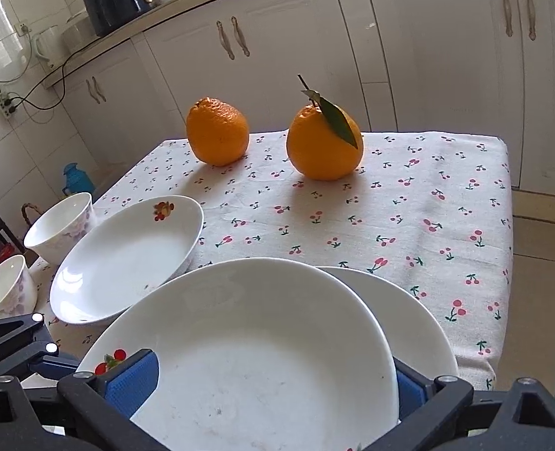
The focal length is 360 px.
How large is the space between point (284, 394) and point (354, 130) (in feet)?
0.867

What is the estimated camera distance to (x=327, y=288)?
5.95 inches

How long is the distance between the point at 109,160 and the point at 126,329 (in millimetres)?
1943

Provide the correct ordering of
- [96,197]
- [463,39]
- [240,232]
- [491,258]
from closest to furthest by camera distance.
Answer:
[491,258] → [240,232] → [463,39] → [96,197]

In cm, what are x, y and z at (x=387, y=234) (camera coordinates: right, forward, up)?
(9.3, 29.9, -0.6)

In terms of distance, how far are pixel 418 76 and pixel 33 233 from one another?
37.43 inches

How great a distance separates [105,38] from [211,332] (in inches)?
59.36

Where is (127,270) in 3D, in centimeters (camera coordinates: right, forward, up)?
(-16.1, 36.6, -4.5)

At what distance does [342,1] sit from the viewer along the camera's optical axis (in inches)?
32.74

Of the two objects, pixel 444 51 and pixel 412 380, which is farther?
pixel 444 51

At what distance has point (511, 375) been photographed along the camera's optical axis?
63.2cm

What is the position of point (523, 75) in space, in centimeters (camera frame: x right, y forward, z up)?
(62.4, 71.4, 40.7)

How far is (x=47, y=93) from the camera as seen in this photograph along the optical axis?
159.7cm

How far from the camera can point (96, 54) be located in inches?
51.85

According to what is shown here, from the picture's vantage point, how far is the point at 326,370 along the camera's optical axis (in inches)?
5.57

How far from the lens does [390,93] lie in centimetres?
96.3

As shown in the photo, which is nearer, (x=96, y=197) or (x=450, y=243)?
(x=450, y=243)

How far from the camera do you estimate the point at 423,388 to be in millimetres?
95

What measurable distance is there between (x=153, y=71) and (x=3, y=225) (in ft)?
2.956

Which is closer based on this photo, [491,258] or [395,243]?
[491,258]

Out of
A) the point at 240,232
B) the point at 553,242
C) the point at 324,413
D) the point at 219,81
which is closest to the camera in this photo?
the point at 324,413

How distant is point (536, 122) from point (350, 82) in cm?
54.7

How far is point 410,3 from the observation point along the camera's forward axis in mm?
754
